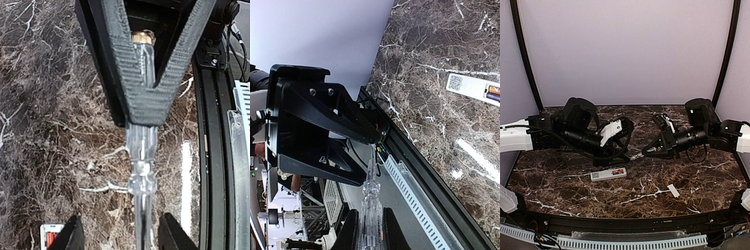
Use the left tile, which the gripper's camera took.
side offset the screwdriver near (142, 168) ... right: 1 centimetre
